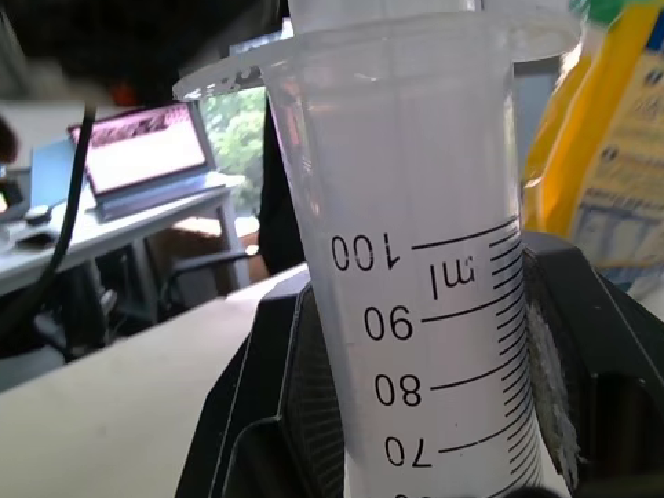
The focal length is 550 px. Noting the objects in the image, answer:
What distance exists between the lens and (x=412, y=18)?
0.216 ft

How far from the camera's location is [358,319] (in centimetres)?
7.8

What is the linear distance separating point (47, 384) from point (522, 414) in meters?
0.459

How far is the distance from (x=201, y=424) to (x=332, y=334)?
24 millimetres

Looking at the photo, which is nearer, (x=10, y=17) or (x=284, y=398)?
(x=284, y=398)

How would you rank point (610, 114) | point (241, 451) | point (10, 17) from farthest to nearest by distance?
point (610, 114) > point (10, 17) > point (241, 451)

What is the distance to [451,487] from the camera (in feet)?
0.267

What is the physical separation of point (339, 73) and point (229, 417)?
4.4 cm

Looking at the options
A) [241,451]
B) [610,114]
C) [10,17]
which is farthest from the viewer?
[610,114]

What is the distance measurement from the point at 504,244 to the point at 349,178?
0.081ft

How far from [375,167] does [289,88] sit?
0.016m

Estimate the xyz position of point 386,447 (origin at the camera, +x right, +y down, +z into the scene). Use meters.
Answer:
(0.008, 0.030, 0.082)

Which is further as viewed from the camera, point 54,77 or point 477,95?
point 54,77

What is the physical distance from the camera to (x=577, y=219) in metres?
0.356

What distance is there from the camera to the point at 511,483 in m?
0.084

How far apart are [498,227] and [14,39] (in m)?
0.194

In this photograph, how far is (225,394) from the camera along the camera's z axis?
0.069 meters

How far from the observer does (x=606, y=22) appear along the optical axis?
29.1cm

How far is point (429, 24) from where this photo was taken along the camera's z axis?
0.218 ft

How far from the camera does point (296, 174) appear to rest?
0.258 feet

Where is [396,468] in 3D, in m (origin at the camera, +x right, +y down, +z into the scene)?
(0.010, 0.033, 0.082)

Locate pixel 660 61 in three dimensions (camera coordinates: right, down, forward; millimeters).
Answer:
(183, -105, 292)

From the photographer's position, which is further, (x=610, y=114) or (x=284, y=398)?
(x=610, y=114)
